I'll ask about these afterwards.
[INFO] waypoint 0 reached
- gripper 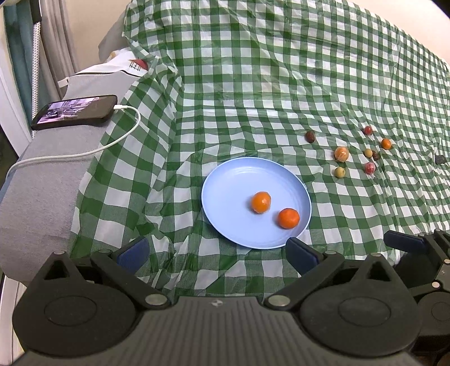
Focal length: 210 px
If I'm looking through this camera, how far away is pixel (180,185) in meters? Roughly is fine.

0.39 meters

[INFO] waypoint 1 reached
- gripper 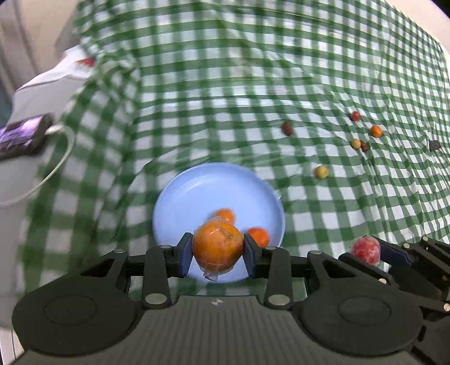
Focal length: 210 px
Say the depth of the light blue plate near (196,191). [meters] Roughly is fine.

0.35 meters

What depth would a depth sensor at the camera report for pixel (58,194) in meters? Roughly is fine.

0.23 meters

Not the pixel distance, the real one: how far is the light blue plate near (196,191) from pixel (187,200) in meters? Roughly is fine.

0.02 meters

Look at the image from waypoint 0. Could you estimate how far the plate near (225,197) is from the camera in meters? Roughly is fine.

0.38 meters

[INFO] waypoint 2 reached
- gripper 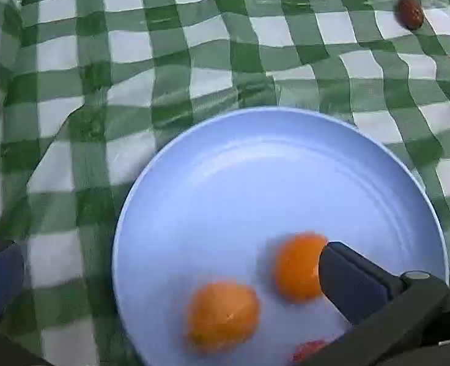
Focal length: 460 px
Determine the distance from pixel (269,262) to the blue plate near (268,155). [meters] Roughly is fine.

0.07 meters

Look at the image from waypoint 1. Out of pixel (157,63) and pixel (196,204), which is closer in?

pixel (196,204)

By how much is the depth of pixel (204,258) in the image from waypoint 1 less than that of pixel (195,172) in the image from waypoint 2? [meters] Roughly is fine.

0.16 meters

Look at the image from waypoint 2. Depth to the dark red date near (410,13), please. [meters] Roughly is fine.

0.38 meters

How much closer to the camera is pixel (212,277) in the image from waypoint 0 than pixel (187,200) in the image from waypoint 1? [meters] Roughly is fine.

0.06 meters

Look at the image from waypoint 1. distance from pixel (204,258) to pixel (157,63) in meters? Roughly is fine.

0.54 meters

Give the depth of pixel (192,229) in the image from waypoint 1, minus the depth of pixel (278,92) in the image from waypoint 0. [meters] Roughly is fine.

-0.29 meters

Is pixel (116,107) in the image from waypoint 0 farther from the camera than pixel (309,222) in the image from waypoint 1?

no

